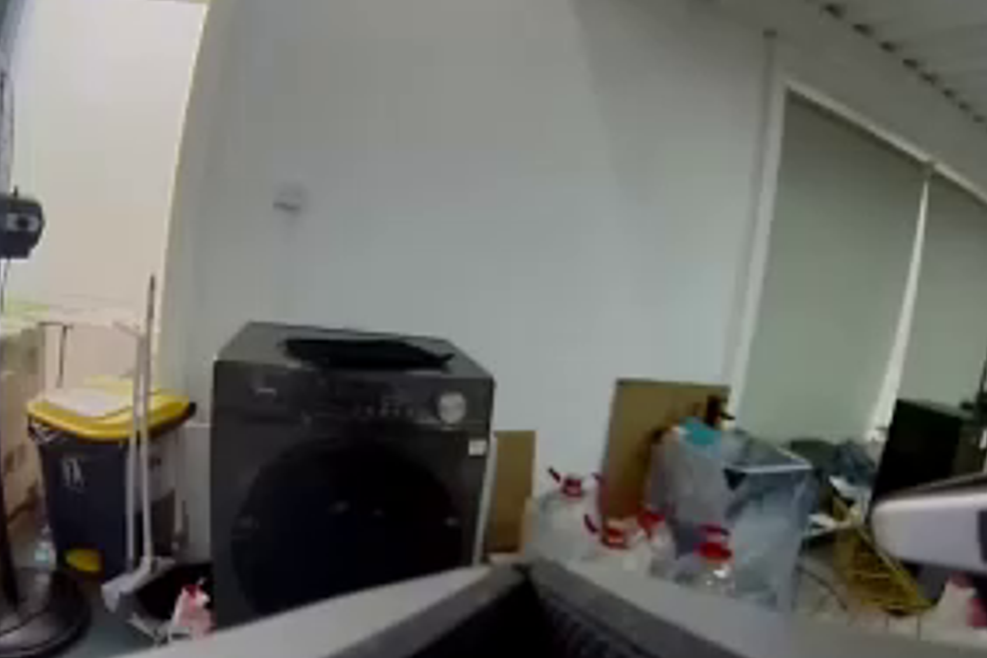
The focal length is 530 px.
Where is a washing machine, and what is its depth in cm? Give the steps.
Pixel: (348, 467)
Edge pixels: (211, 474), (488, 474)
Size in the image = 488 - 211 = 277 px
Real size: about 59.2 cm
Depth = focal length * real size / size in the image = 530 * 59.2 / 277 = 113.3 cm
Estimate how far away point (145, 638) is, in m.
1.11
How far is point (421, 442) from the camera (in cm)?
109.9
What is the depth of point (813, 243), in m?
2.63
